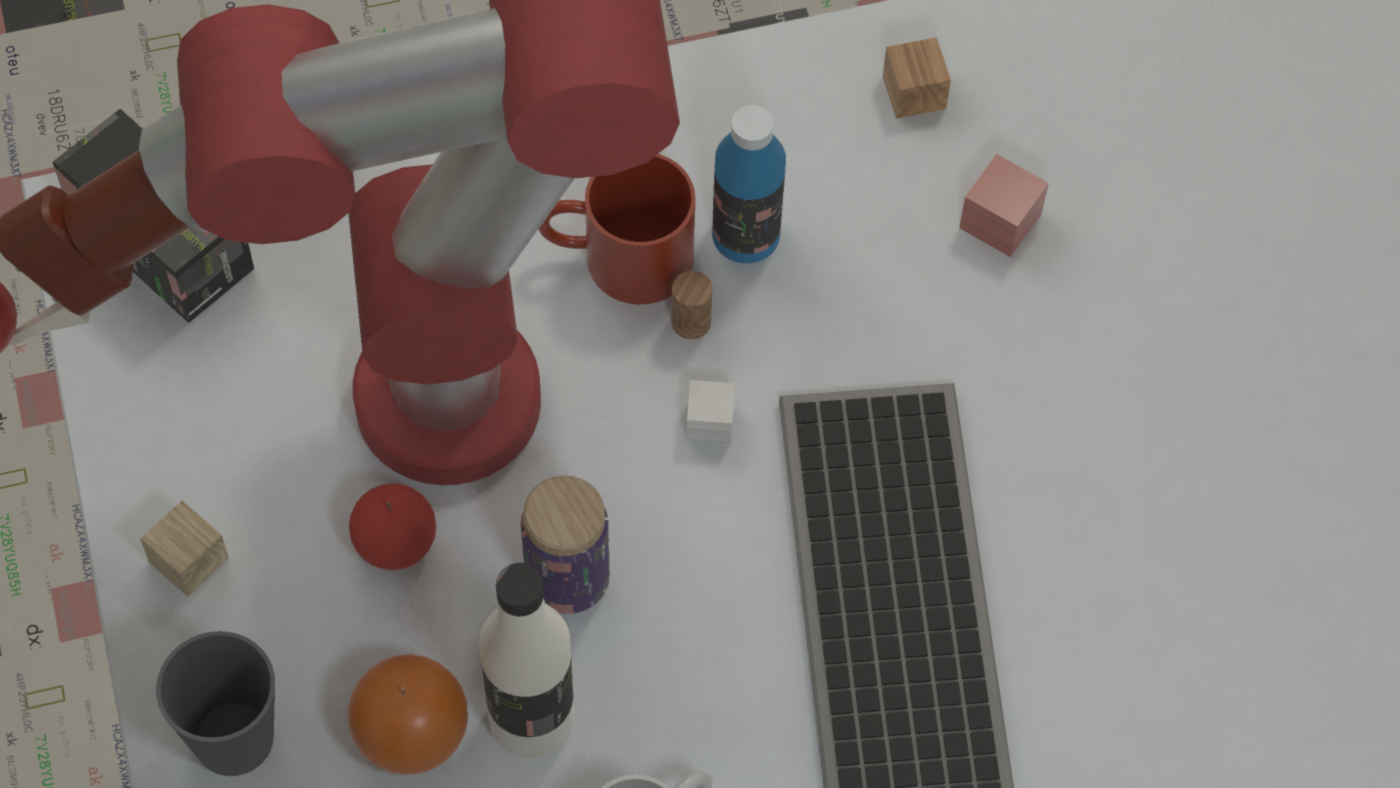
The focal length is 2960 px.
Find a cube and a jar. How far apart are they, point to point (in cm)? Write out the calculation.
Cube: pixel (1003, 205), depth: about 222.3 cm
Jar: pixel (567, 542), depth: about 201.5 cm
Gap across the image: about 40.0 cm
Depth gap = 222.3 - 201.5 = 20.8 cm
Distance = sqrt(gap across the image^2 + depth gap^2) = sqrt(40.0^2 + 20.8^2) = 45.1 cm
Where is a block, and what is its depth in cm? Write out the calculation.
Pixel: (184, 548)
Opposite edges: (160, 521), (210, 575)
Apparent span = sqrt((210 - 160)^2 + (575 - 521)^2) = 74 px
True span: about 5.3 cm
Depth = focal length * true span / apparent span = 2960 * 5.3 / 74 = 212.0 cm
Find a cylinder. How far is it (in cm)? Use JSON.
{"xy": [691, 304], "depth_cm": 217.2}
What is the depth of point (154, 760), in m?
2.058
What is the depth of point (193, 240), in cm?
216.3
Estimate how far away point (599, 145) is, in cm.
179.7
